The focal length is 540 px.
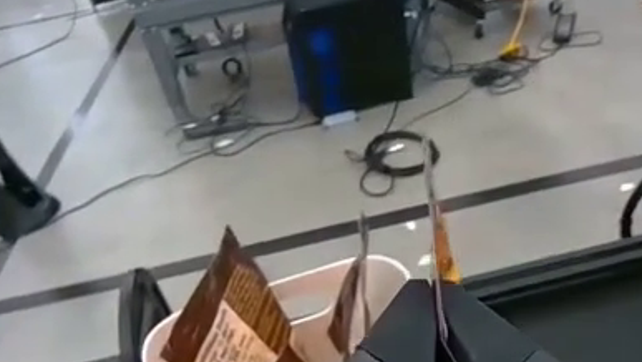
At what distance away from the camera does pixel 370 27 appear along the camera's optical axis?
211.8cm

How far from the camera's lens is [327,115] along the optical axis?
7.433 ft

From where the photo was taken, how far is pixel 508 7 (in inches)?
118.60

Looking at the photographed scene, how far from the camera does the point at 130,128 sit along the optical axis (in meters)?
2.52

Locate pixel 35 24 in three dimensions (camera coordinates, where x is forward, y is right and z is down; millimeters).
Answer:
(4174, -2049, -1127)

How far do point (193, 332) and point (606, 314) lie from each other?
0.832ft

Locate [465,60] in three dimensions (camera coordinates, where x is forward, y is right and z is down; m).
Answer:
(2.612, 0.710, -0.587)

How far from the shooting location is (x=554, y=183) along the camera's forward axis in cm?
171.7

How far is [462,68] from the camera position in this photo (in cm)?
254.3

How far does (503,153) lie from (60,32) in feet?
10.81

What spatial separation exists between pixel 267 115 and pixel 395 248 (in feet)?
3.45

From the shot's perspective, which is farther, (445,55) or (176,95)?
(445,55)

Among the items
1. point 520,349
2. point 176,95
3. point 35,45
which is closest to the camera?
point 520,349

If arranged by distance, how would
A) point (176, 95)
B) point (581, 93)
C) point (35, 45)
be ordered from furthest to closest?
point (35, 45) → point (176, 95) → point (581, 93)

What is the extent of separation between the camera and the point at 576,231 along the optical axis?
4.975ft

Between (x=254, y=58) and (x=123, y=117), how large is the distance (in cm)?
73.5

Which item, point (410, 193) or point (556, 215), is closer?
point (556, 215)

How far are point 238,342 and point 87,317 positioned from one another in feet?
4.88

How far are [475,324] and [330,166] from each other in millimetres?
1912

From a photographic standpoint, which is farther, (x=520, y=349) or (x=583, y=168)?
(x=583, y=168)

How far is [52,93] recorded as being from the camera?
300.6 cm

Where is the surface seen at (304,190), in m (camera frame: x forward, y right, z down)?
(1.896, -0.052, 0.034)

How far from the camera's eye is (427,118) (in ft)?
7.25
